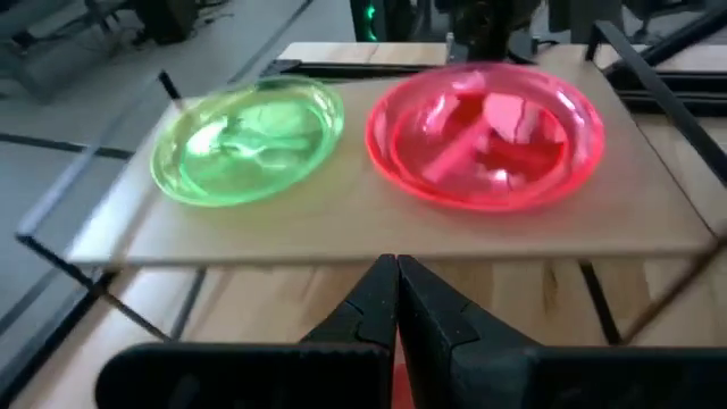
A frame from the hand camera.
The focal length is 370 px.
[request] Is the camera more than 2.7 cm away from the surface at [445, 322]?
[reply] yes
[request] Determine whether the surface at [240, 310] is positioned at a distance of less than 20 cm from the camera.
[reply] no
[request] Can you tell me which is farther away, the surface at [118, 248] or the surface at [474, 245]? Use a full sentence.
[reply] Given the surface at [118, 248] and the surface at [474, 245], the farther one from the lens is the surface at [118, 248].
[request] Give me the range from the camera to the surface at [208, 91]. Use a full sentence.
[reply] The range from the camera to the surface at [208, 91] is 245.9 cm.
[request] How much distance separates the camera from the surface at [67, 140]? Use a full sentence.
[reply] The surface at [67, 140] is at a depth of 233.3 cm.
